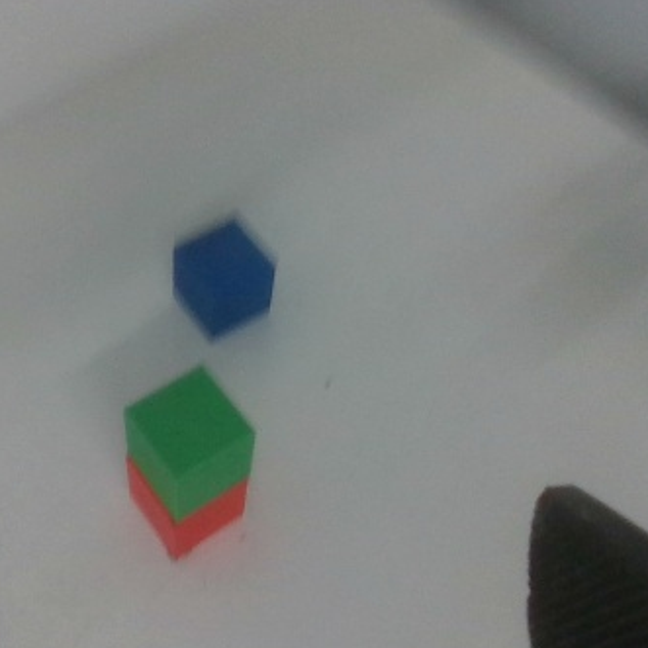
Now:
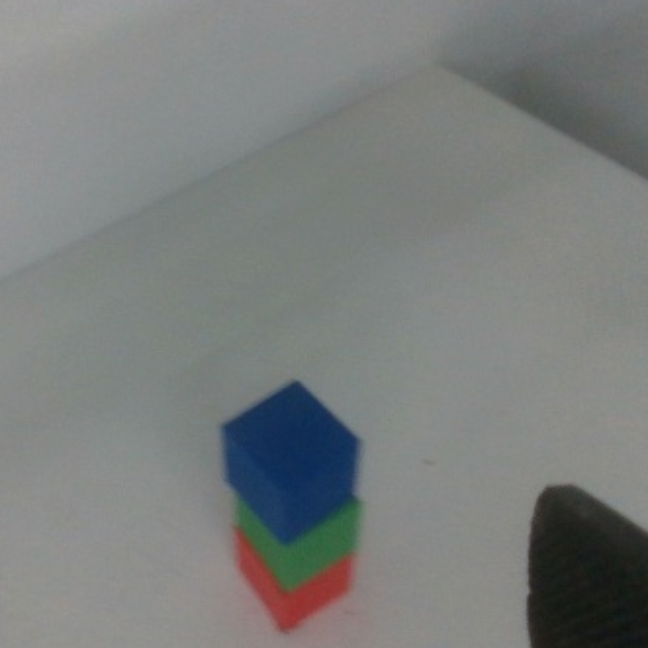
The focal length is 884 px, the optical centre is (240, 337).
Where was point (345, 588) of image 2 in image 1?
[237, 513]
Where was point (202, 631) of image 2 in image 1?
[94, 559]
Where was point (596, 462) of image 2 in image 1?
[486, 385]
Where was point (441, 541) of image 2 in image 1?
[334, 465]
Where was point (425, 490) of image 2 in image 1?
[321, 414]
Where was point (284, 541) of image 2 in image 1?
[173, 474]
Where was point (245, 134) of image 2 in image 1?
[144, 38]
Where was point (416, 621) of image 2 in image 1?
[307, 544]
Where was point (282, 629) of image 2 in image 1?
[174, 556]
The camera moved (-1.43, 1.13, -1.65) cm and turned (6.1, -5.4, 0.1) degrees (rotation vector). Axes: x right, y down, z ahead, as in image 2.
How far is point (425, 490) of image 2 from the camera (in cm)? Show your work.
In image 1: (321, 414)
Lens distortion: small
With the camera's turn undone = (321, 414) rotated by (-6.1, 5.4, -0.1) degrees = (408, 512)
Disparity in y = 512 - 490 = 22 px
Pixels from centre = 512 - 337 = 175 px
Depth = (focal length * move down - pixels from centre * move ahead) / disparity = (884 * 1.13 - 175 * (-1.65)) / 22 = (998.92 - (-288.75)) / 22 = 1287.67 / 22 = 58.5 cm
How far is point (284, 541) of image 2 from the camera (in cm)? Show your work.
In image 1: (173, 474)
Lens distortion: small
With the camera's turn undone = (173, 474) rotated by (-6.1, 5.4, -0.1) degrees = (256, 572)
Disparity in y = 572 - 541 = 31 px
Pixels from centre = 572 - 337 = 235 px
Depth = (focal length * move down - pixels from centre * move ahead) / disparity = (884 * 1.13 - 235 * (-1.65)) / 31 = (998.92 - (-387.75)) / 31 = 1386.67 / 31 = 44.7 cm
